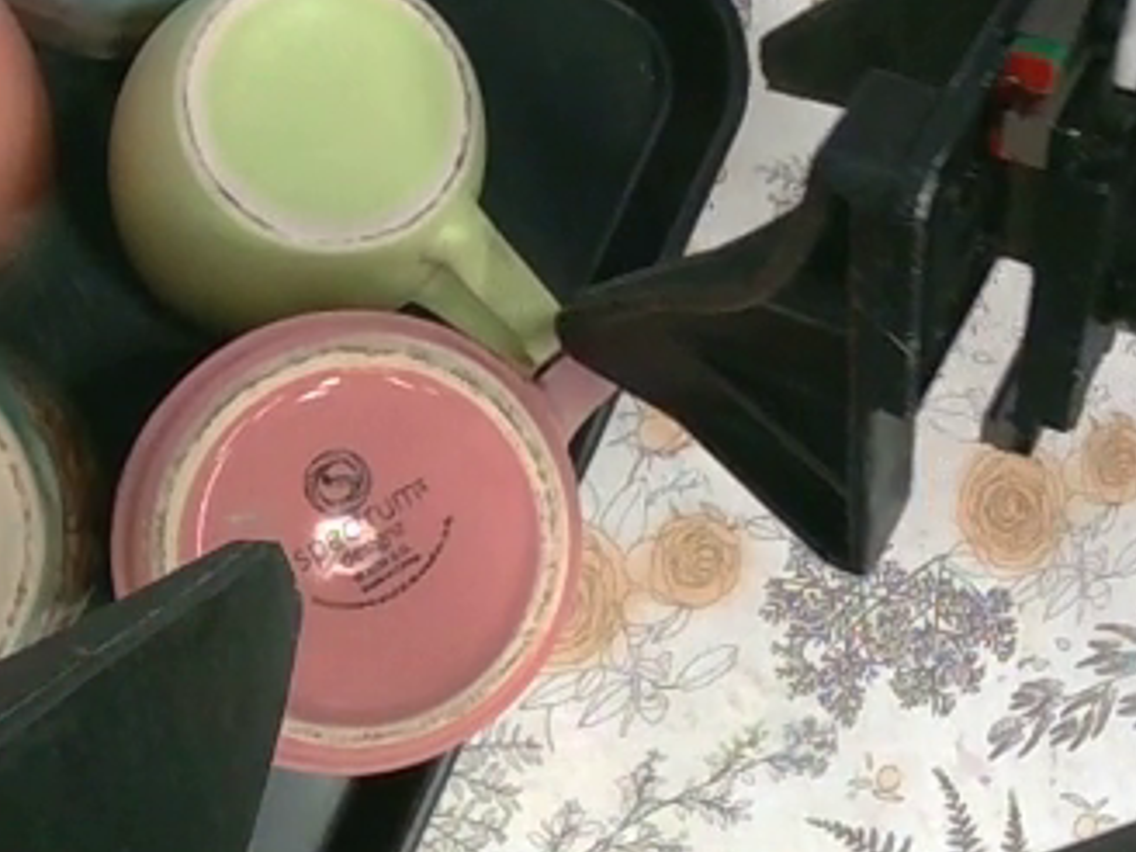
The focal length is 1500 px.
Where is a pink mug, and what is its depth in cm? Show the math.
Location: (355, 438)
Edges: (120, 497), (575, 588)
Apparent size = √((575 - 120)² + (588 - 497)²) = 464 px
Real size ≈ 8.3 cm
Depth = focal length × real size / apparent size = 1500 × 8.3 / 464 = 26.8 cm
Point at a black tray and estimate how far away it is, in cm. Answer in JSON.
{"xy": [580, 1], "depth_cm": 41.6}
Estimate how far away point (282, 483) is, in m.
0.27
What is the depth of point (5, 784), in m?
0.09
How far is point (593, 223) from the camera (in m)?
0.41
